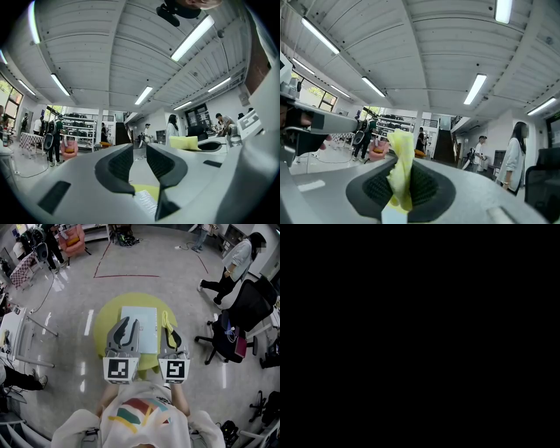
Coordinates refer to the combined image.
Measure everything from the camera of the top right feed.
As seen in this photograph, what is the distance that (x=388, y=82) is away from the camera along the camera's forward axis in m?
2.822

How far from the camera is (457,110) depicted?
3.815 m

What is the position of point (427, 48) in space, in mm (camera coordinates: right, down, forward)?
(192, -1279, 1543)

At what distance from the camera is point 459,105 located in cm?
348.1

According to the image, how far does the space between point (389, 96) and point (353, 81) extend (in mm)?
1739

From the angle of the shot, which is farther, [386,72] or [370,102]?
[370,102]

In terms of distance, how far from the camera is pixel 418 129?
380.0 centimetres

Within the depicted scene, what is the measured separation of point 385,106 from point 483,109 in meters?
4.575

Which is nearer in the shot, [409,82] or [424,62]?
[424,62]

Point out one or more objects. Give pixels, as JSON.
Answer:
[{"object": "cloth", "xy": [402, 165]}]

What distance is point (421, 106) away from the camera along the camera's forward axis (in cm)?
414.5

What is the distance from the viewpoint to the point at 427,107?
12.622 feet

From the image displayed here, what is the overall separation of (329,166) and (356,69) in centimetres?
269.4

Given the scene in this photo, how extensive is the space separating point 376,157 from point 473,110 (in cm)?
416.2

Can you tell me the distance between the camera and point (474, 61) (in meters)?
1.604

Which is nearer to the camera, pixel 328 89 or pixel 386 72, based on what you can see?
pixel 386 72

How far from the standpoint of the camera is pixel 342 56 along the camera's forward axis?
148.1 centimetres

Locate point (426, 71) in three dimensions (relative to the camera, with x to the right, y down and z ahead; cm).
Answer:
(19.9, -104.6, 215.9)
